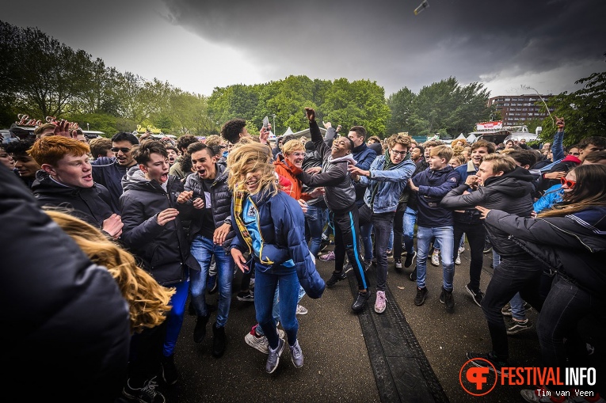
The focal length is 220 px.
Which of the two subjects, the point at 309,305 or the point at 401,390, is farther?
the point at 309,305

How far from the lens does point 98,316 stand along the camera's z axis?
2.11ft

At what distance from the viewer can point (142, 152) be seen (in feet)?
8.20

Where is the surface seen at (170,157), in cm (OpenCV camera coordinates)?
(-319, -105, 532)

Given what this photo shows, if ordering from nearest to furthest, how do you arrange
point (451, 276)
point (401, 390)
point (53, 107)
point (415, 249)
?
point (401, 390), point (451, 276), point (415, 249), point (53, 107)

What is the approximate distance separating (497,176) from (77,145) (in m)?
4.63

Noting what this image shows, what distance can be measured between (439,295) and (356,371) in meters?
2.25

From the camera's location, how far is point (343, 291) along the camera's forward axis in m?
4.01

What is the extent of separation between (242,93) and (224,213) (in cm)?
4674

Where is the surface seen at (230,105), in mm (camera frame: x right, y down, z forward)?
(-14629, -19241, 44281)

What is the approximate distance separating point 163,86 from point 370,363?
52.8 m

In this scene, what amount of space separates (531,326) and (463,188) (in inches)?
86.3

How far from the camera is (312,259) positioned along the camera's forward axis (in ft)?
7.09

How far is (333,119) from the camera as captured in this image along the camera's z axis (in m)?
38.2

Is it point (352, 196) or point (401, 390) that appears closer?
point (401, 390)

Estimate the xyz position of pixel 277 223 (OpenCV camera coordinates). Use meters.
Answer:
(-0.24, 0.21, 2.12)

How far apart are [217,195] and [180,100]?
51.5 meters

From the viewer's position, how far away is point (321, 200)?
461cm

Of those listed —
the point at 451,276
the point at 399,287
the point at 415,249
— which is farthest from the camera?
the point at 415,249

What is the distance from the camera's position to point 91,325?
62cm

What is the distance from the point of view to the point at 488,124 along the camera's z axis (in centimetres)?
4225

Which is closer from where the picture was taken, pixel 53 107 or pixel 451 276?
pixel 451 276

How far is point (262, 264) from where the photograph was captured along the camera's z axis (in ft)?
7.59
